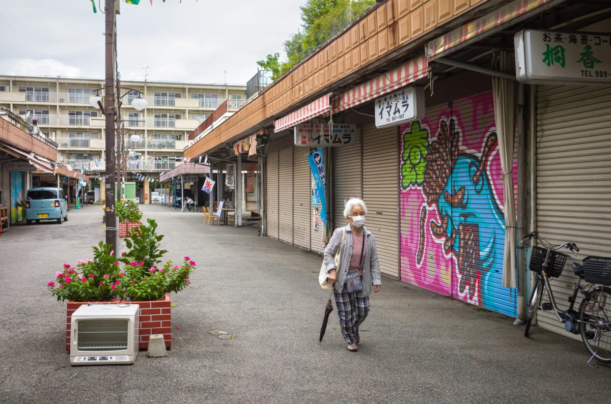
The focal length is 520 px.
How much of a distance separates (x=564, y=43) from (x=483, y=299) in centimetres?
406

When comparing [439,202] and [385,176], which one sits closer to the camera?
[439,202]

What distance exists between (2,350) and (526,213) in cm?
630

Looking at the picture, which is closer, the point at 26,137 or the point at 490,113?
the point at 490,113

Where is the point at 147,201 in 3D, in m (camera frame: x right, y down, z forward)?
(-20.98, -0.03, 69.88)

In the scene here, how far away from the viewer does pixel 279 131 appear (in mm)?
13062

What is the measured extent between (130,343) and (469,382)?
10.5 feet

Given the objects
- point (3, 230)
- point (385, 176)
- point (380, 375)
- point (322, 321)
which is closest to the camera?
point (380, 375)

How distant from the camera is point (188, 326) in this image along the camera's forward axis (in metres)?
6.55

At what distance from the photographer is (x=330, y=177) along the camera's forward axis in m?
13.7

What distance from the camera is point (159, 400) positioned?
167 inches

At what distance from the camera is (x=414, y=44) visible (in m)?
6.79

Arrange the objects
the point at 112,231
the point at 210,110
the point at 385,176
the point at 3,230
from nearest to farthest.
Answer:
1. the point at 112,231
2. the point at 385,176
3. the point at 3,230
4. the point at 210,110

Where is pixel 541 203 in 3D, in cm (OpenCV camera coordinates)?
(298, 2, 662)

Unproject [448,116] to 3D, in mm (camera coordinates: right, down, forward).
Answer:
(2373, -1417, 8719)

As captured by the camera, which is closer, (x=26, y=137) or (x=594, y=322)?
(x=594, y=322)

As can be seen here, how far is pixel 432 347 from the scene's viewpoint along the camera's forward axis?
19.0 feet

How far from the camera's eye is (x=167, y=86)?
64812 mm

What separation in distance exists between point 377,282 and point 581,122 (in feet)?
9.84

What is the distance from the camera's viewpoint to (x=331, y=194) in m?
13.7

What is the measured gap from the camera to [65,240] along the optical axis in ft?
58.8

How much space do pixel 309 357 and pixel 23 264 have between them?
929 centimetres

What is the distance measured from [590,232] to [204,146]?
22.7m
